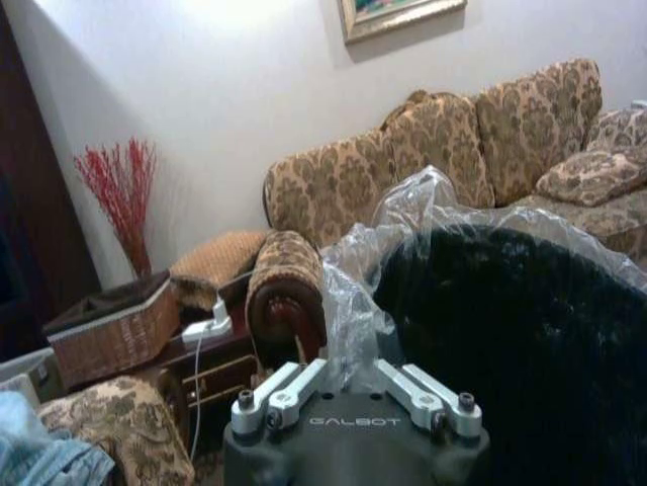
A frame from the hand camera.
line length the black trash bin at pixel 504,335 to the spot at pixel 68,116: 8.1 ft
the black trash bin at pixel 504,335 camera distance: 0.9 ft
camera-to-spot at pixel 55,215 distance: 6.1 ft
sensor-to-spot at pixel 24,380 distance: 4.6 ft
